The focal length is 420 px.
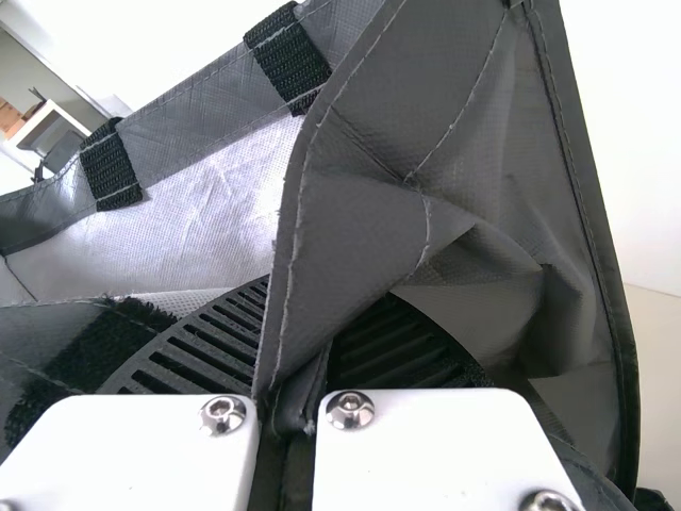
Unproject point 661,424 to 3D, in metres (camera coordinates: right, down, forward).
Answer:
(0.219, 0.116, 0.283)

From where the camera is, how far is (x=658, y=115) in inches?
11.88

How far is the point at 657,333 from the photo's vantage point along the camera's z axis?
0.32 meters

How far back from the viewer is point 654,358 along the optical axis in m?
0.31

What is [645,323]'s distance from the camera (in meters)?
0.33

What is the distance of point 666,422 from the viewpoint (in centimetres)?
28.2

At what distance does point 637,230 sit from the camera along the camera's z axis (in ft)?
1.06

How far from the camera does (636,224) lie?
32.1cm

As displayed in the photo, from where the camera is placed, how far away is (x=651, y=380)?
0.993ft

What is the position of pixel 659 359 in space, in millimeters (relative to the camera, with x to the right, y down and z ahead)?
(237, 78, 308)

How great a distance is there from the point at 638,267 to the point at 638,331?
0.166 feet

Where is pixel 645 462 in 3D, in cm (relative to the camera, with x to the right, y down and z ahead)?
(20.3, 13.8, 27.6)

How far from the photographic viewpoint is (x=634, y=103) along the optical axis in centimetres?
31.2
